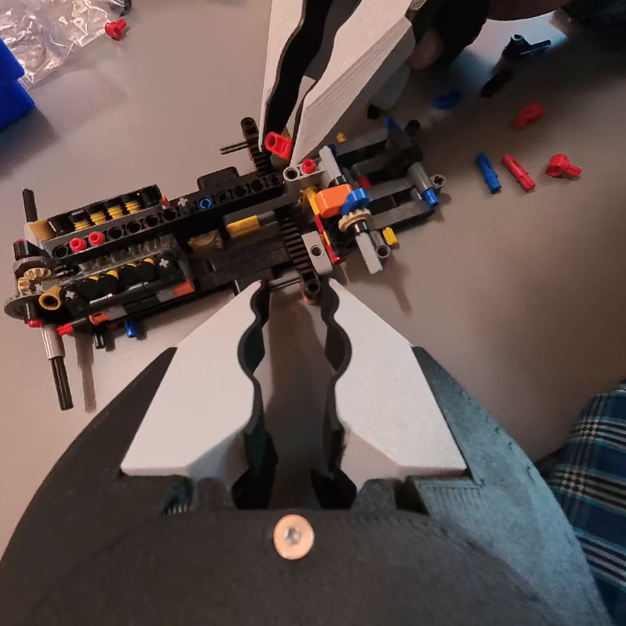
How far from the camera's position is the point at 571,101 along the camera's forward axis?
19.7 cm

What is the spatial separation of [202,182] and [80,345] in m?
0.10

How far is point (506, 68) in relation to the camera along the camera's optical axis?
207 mm

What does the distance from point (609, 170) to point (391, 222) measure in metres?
0.13

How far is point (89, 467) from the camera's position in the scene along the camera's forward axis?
0.197ft

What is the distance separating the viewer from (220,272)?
0.503 feet

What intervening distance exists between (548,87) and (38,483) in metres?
0.34

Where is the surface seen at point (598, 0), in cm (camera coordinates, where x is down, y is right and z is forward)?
(-17.0, 15.4, 18.4)

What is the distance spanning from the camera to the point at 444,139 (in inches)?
7.49

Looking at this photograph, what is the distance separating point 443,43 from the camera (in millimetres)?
141

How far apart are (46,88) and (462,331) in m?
0.30

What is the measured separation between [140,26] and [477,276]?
0.29 metres

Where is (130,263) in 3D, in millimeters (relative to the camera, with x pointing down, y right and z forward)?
(-21, -77, 130)

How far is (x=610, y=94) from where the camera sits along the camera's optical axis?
19.8cm

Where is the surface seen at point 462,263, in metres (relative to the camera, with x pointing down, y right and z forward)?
(-0.025, 0.075, 0.165)

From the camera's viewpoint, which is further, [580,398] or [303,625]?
[580,398]

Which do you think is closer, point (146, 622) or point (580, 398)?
point (146, 622)

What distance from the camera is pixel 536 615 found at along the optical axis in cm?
4.3

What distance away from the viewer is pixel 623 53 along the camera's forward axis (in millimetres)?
209

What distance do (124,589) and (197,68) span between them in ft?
0.89

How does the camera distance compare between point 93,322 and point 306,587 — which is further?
point 93,322
